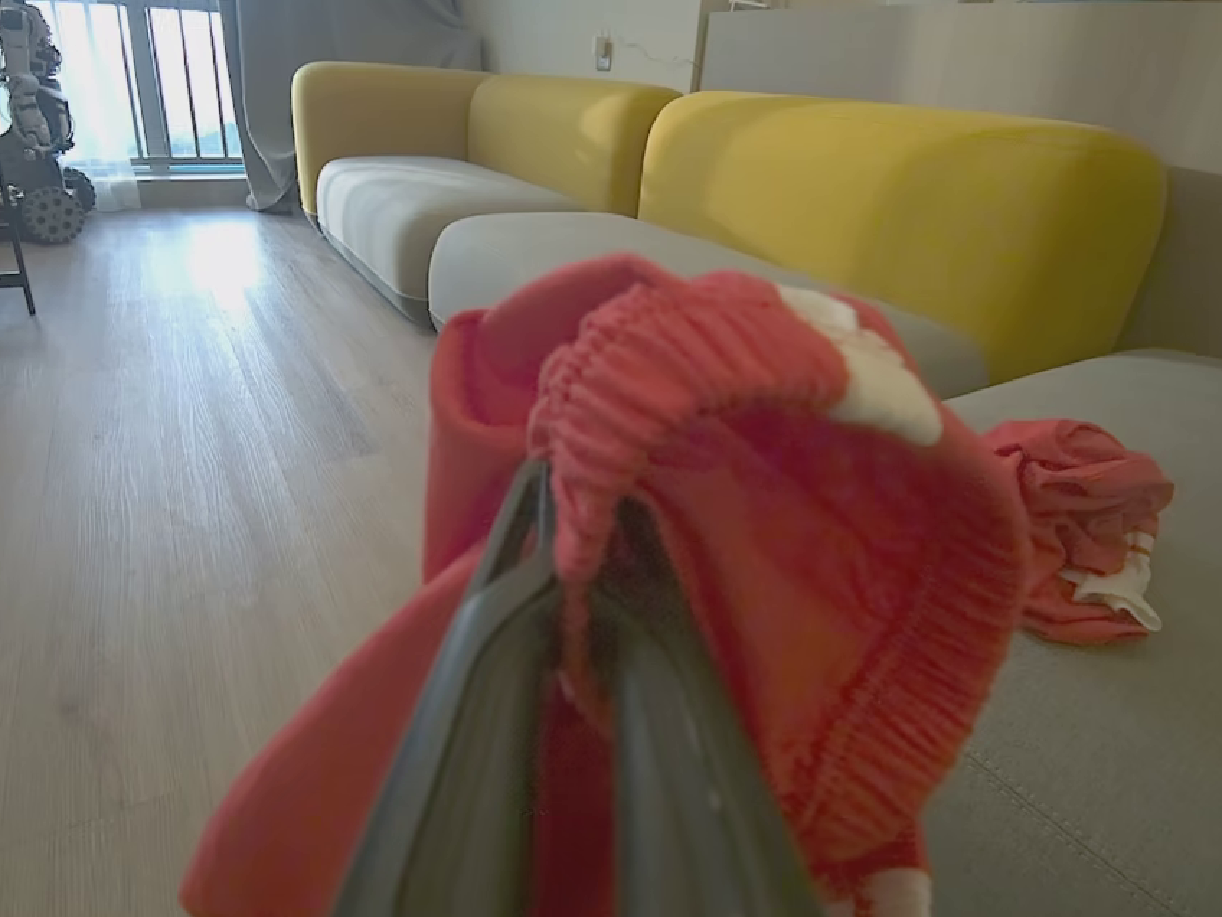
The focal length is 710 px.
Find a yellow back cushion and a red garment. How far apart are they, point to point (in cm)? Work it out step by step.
Yellow back cushion: at (973, 215), depth ≈ 117.0 cm
Red garment: at (1094, 486), depth ≈ 43.4 cm
Offset across the image ≈ 47.8 cm
Depth offset = 117.0 - 43.4 = 73.6 cm
Straight-line distance = sqrt(offset across the image^2 + depth offset^2) = sqrt(47.8^2 + 73.6^2) = 87.8 cm
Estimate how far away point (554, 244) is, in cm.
145.4
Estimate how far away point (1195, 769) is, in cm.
37.5
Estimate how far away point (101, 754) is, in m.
0.736
